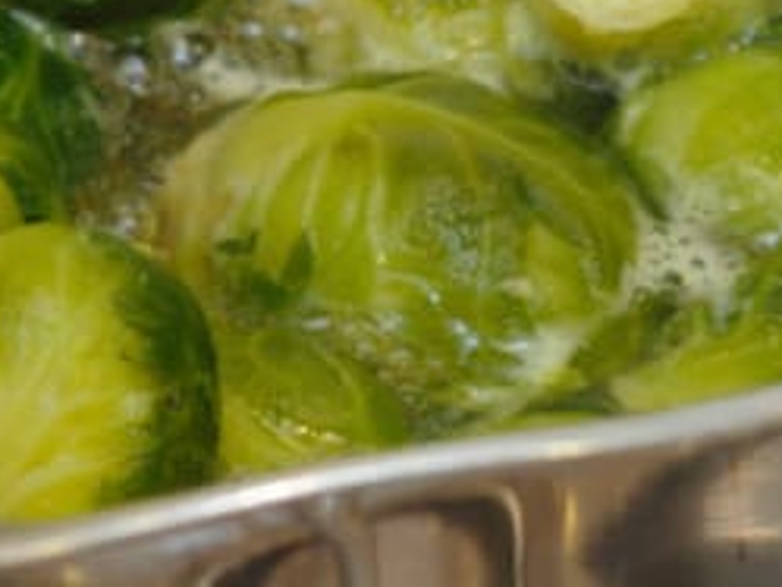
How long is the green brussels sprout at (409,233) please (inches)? around 1.7 inches
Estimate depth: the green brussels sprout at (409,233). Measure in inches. around 12.1 inches
